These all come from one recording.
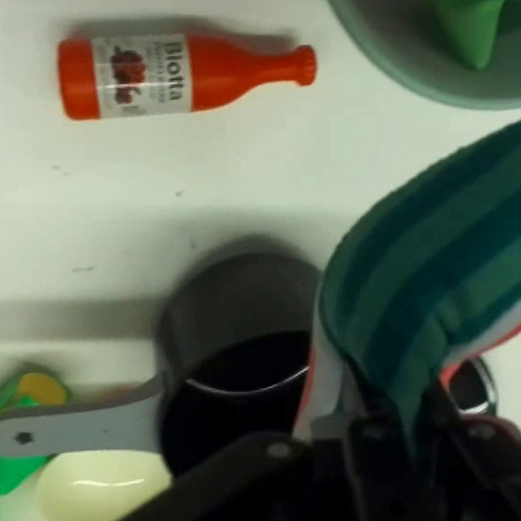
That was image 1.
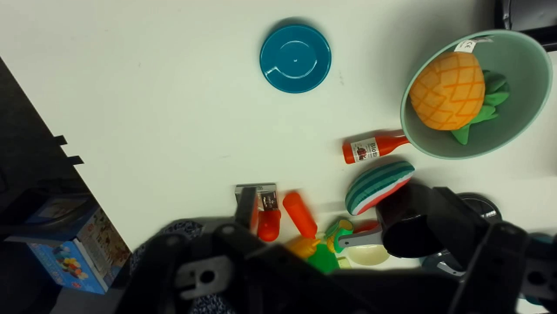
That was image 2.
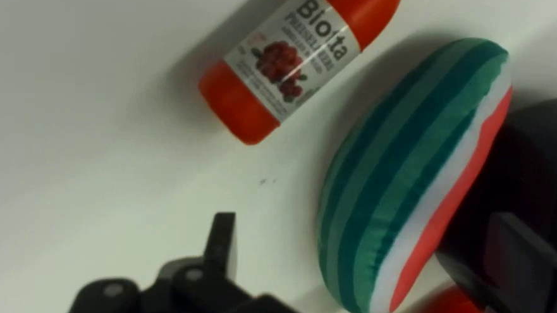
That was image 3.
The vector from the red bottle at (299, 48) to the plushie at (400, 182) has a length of 62 mm.
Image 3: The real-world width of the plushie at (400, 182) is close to 51 mm.
